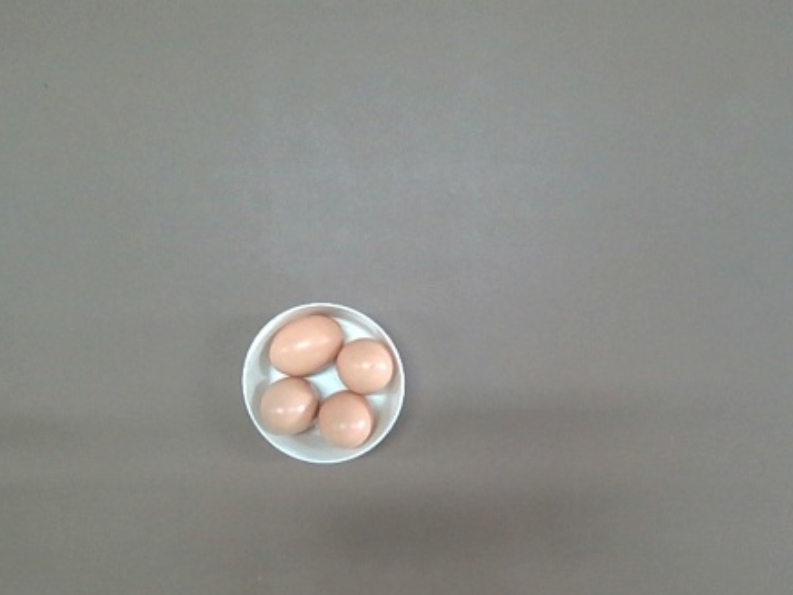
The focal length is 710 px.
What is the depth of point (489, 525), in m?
0.583
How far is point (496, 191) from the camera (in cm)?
53.7
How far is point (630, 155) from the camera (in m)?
0.533
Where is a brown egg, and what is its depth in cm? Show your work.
Pixel: (347, 418)
Endpoints: (345, 392), (345, 447)
Size in pixels = 447 − 392 = 55 px
True size ≈ 4.0 cm
Depth = focal length × true size / size in pixels = 710 × 4.0 / 55 = 51.6 cm
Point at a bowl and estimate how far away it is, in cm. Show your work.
Pixel: (307, 447)
Endpoints: (323, 303), (323, 463)
Size in pixels = 463 − 303 = 160 px
True size ≈ 12.0 cm
Depth = focal length × true size / size in pixels = 710 × 12.0 / 160 = 53.2 cm
